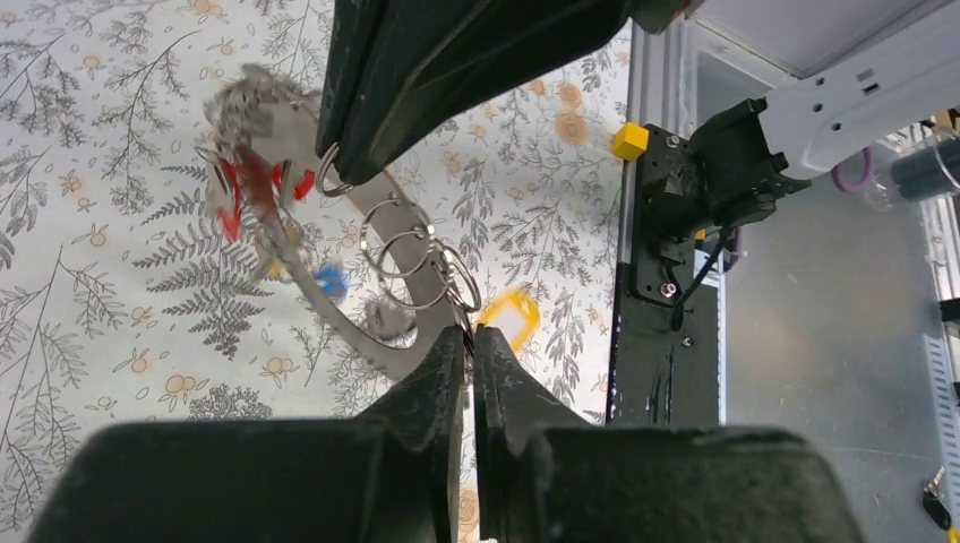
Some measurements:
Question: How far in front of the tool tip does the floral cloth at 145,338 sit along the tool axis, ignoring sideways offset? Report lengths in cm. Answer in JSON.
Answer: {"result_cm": 8.7}

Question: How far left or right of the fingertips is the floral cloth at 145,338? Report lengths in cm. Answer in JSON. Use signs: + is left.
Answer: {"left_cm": 21.5}

